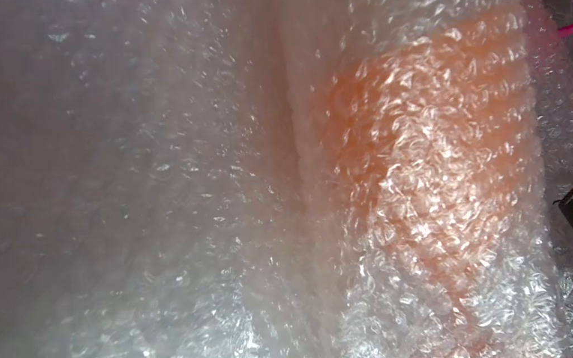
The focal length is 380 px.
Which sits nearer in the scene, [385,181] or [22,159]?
[22,159]

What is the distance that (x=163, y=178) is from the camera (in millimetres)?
143

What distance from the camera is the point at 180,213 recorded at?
146 mm

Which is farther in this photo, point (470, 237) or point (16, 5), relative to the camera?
point (470, 237)

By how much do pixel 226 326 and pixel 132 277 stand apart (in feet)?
0.142

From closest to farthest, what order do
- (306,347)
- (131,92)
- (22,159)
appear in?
(22,159) → (131,92) → (306,347)

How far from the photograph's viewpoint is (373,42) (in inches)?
5.34

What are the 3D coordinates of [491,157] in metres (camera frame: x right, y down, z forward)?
(0.075, -0.007, 0.140)

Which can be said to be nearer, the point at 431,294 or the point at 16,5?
the point at 16,5

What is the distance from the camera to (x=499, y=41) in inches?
5.29

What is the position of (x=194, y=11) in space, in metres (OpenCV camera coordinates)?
(-0.037, -0.062, 0.156)

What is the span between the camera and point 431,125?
13.5cm

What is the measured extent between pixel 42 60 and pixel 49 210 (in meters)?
0.045

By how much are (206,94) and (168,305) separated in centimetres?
7.9

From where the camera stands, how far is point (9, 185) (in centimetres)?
11.4

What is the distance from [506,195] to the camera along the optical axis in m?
0.144

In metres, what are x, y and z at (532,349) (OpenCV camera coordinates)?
(0.107, 0.070, 0.161)

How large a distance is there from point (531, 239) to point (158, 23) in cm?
16.5

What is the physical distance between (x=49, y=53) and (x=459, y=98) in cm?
13.7

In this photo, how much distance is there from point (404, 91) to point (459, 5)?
0.030m

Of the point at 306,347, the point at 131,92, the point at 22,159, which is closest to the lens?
the point at 22,159

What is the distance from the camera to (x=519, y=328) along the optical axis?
15.8cm

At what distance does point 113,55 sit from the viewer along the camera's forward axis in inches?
5.34
